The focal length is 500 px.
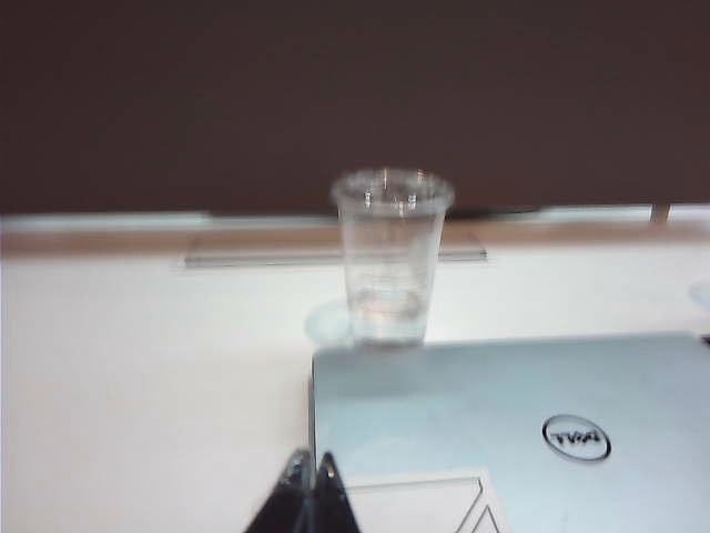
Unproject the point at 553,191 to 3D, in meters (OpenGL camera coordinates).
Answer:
(0.276, 0.112, -0.739)

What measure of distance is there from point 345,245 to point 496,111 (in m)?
0.393

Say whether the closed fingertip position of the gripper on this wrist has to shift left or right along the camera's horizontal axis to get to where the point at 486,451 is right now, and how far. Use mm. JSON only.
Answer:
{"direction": "right", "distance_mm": 82}

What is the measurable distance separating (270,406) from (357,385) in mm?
66

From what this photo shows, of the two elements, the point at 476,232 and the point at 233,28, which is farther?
the point at 476,232

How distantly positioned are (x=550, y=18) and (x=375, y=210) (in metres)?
0.441

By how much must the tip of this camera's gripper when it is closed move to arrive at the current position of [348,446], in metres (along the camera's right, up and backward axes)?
(0.000, -0.071, -0.211)

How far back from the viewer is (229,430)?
344mm

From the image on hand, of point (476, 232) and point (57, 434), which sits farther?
point (476, 232)

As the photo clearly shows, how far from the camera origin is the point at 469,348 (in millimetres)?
409

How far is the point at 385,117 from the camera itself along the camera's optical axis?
66.1cm

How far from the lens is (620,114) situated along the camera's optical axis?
27.28 inches

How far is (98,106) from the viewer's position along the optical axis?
61.8cm

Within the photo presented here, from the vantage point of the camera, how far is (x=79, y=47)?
23.03 inches

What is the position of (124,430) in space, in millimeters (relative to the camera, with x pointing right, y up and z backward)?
(-162, -110, -343)

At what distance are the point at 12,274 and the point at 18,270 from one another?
0.046 ft

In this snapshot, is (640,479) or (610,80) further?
(610,80)

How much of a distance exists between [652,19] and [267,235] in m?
0.568

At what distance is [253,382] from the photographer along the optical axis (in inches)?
15.47

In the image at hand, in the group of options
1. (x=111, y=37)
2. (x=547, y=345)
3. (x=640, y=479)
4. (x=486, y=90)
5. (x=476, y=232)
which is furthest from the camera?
(x=476, y=232)

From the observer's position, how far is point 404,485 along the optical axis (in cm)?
27.9

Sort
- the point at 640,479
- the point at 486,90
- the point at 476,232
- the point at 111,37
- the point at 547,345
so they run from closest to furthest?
1. the point at 640,479
2. the point at 547,345
3. the point at 111,37
4. the point at 486,90
5. the point at 476,232

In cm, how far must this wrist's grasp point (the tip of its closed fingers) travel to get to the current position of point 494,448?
24.0

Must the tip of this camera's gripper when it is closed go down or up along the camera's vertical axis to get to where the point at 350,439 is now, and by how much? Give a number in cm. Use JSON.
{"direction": "down", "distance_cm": 6.8}

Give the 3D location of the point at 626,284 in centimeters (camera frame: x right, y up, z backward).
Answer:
(29.3, -1.9, -56.7)

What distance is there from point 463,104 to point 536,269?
23.7cm

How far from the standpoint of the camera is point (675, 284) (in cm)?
56.9
